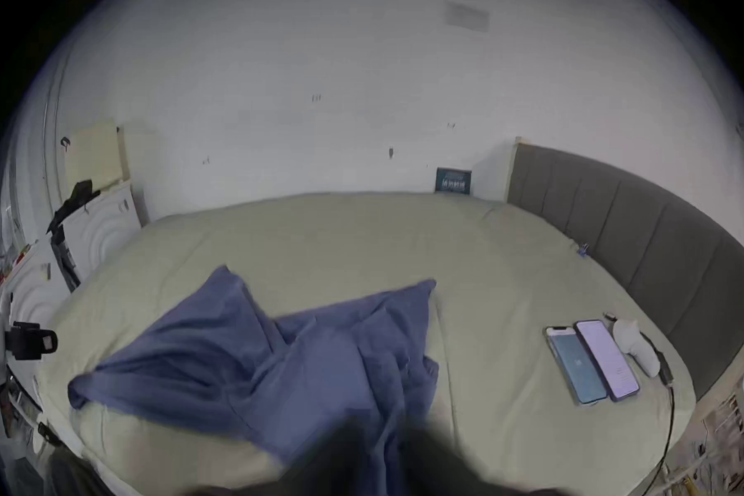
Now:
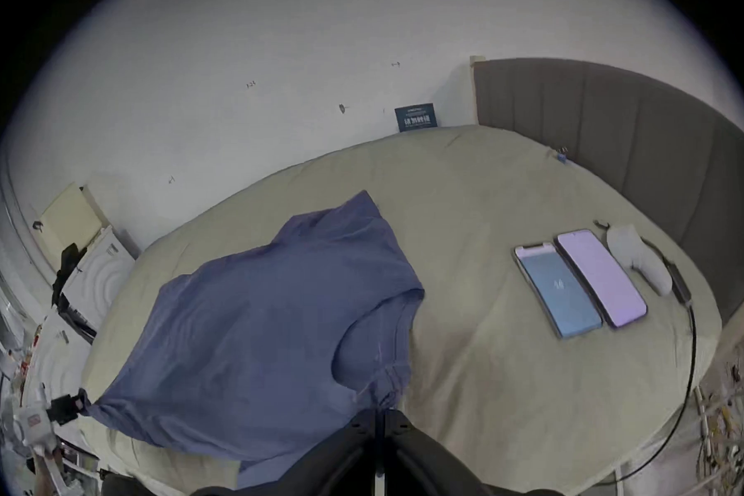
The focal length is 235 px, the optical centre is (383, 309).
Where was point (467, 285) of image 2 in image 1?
[512, 352]
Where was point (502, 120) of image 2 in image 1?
[532, 205]
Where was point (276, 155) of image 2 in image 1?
[316, 177]
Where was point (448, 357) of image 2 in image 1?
[500, 410]
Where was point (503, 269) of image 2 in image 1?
[538, 344]
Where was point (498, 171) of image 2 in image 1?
[531, 256]
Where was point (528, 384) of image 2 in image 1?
[557, 436]
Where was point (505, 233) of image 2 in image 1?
[539, 313]
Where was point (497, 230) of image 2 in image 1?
[532, 310]
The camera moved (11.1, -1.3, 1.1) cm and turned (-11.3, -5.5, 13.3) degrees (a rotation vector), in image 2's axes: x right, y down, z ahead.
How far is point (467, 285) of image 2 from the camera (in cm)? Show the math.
In image 1: (512, 352)
Lens distortion: too large to triangulate
Estimated depth ≈ 26.8 cm
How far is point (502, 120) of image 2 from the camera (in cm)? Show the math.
In image 1: (532, 205)
Lens distortion: too large to triangulate
Estimated depth ≈ 58.3 cm
